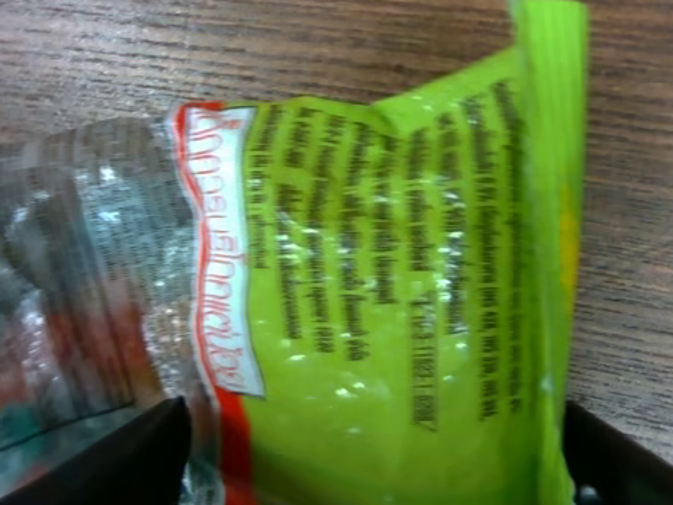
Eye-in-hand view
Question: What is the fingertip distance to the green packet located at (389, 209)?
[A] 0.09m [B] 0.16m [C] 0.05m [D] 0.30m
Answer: [C]

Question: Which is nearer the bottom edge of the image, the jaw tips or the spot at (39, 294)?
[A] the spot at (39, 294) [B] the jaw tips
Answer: [B]

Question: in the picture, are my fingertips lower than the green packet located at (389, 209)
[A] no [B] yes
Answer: [B]

